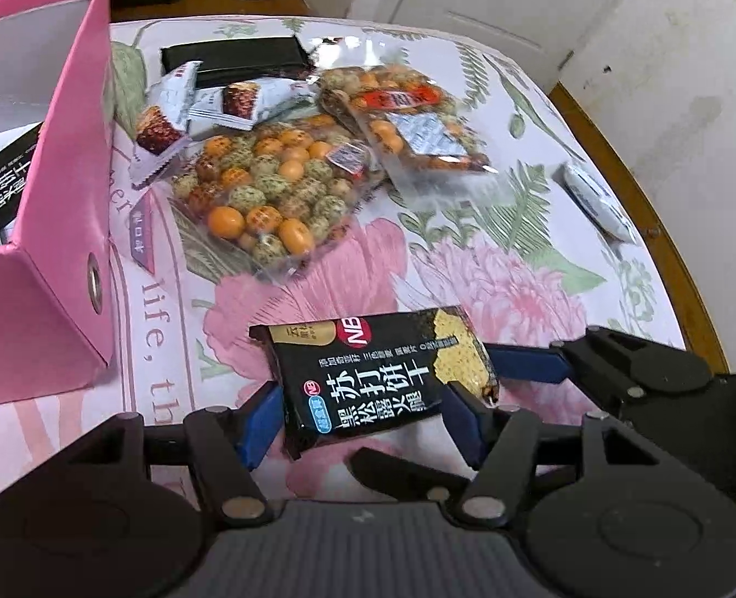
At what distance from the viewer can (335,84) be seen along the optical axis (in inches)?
10.56

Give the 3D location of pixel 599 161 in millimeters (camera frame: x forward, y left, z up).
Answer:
(1413, -949, 559)

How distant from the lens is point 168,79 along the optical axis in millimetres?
214

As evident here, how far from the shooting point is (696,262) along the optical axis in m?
1.114

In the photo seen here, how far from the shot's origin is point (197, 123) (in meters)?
0.204

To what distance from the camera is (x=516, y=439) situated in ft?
0.281

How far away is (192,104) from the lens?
21.2cm

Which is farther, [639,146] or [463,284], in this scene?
[639,146]

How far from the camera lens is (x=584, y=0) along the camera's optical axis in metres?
1.081

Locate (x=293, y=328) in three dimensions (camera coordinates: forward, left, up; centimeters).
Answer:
(17.3, 3.2, -1.3)

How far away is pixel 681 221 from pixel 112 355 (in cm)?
162.7

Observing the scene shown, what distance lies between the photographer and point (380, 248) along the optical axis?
0.243 m

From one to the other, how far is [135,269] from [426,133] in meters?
0.195

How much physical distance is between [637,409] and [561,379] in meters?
0.056

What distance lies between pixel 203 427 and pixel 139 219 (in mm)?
158

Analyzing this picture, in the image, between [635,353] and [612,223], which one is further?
[612,223]

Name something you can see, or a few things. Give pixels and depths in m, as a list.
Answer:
- black soda-cracker packet [378,372]: 0.179 m
- black flat packet [235,60]: 0.267 m
- pink box [27,285]: 0.078 m
- white sachet [597,202]: 0.321 m

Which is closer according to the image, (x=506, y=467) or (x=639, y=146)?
(x=506, y=467)
